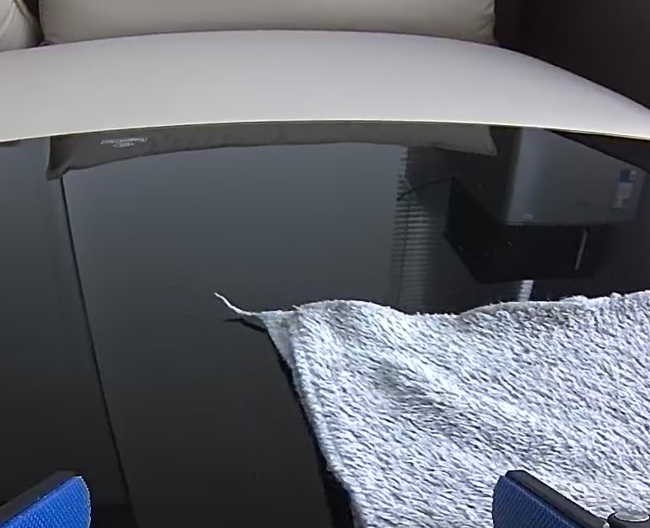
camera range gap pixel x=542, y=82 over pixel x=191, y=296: 24.8 in
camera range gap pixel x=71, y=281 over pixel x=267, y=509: 4.2 in
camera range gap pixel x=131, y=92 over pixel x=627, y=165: 9.4 in
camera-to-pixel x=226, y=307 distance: 10.8 in
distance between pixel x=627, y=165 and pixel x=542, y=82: 19.2 in
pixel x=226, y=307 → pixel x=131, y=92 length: 21.0 in
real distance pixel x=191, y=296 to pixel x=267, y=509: 4.9 in
